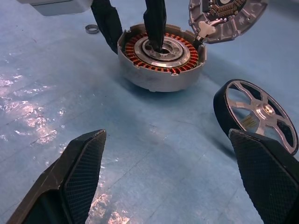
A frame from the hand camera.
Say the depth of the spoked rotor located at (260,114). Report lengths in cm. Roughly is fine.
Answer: 17 centimeters
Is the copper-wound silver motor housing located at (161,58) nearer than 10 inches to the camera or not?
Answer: Yes
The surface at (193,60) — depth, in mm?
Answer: 203 millimeters
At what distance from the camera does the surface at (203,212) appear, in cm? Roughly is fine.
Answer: 14 centimeters
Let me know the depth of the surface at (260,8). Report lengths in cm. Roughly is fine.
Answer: 16 centimeters
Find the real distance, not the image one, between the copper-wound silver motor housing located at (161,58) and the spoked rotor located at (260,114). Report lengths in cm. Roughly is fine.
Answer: 11 centimeters
